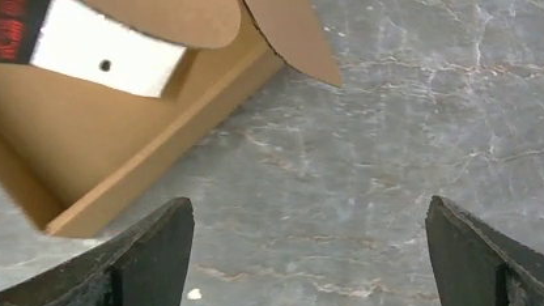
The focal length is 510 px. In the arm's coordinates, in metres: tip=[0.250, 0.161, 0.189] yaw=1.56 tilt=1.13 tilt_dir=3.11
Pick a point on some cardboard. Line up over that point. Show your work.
Cardboard: pixel (96, 145)
Going straight down, the gripper lands at: (295, 245)
Gap right in the picture ≈ -0.127 m
Gap up in the picture ≈ 0.062 m
Picture right, in the arm's axes = (cos(yaw), sin(yaw)) = (cos(1.56), sin(1.56)) = (0.011, 1.000)
Picture up, in the arm's axes = (-sin(yaw), cos(yaw)) = (-1.000, 0.011)
Move = gap right * picture right + gap up * picture up = -0.127 * (0.011, 1.000) + 0.062 * (-1.000, 0.011) = (-0.063, -0.126) m
Target = tip + move = (0.250, 0.161) + (-0.063, -0.126) = (0.187, 0.035) m
Length of the move = sqrt((-0.063)^2 + (-0.126)^2) = 0.141 m
Lined up to begin with (within 0.02 m)? 0.141 >= 0.02, so no
